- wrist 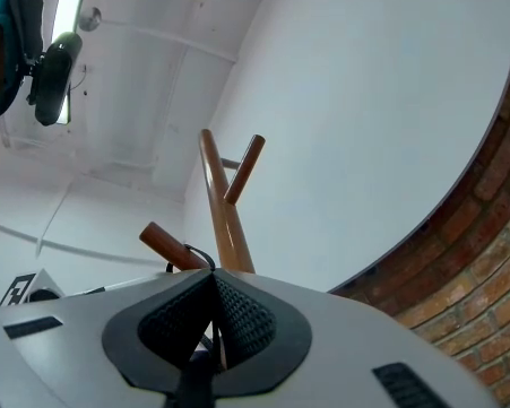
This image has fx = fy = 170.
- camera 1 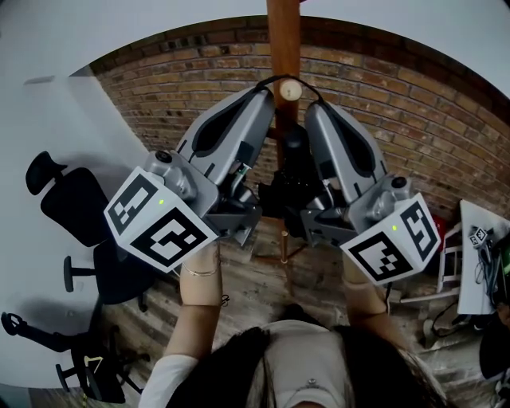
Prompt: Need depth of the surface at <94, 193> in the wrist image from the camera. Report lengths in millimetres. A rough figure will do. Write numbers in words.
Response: One thousand four hundred eighty-eight millimetres.

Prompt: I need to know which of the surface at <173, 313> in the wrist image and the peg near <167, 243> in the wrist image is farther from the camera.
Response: The peg near <167, 243> in the wrist image.

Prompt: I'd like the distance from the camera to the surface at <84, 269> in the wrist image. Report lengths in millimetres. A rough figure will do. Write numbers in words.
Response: One thousand eleven millimetres.

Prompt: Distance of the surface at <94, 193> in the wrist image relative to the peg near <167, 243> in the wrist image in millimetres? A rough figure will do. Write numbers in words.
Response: Two thousand two hundred eighty-eight millimetres.

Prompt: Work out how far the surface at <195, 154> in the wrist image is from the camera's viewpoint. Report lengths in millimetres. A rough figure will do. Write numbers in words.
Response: One thousand eight hundred ninety millimetres.

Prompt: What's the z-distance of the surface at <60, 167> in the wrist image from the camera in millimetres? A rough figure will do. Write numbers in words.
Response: One thousand three hundred thirty-nine millimetres.

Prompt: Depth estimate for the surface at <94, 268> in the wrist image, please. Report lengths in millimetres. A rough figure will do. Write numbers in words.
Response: One thousand seventy-nine millimetres.

